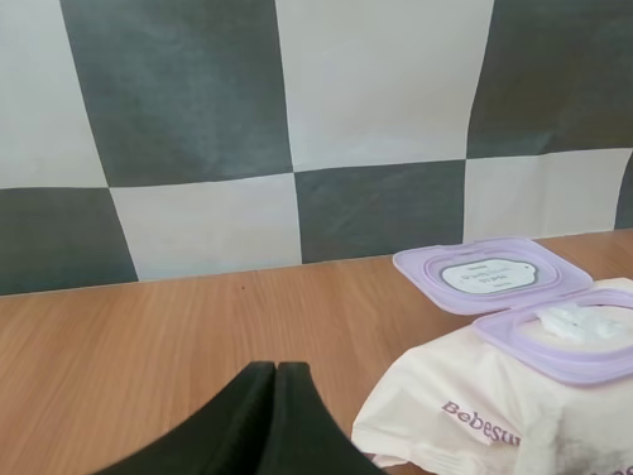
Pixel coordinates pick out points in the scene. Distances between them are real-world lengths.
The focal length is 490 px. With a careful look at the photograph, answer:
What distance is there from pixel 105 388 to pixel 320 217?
21.7cm

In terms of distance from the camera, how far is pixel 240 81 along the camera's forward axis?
1.241 ft

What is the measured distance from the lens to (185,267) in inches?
17.50

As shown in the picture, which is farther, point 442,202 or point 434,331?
point 442,202

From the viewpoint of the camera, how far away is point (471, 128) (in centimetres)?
41.5

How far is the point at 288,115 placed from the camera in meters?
0.395

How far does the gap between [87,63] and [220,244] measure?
0.172 m

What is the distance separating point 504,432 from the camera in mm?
194

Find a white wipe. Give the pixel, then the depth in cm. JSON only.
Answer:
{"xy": [578, 320], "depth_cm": 23.5}

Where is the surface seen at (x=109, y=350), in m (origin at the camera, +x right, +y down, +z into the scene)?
(-0.151, 0.083, 0.360)

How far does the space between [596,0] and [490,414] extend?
1.027 ft

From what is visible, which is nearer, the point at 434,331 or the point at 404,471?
the point at 404,471

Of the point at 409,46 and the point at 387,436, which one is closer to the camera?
the point at 387,436

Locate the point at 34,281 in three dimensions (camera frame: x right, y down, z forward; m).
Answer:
(-0.251, 0.039, 0.441)

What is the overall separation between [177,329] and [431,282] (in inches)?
8.14

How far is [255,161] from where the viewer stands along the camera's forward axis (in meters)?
0.409

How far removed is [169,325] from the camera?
1.252ft

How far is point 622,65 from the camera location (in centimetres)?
37.9
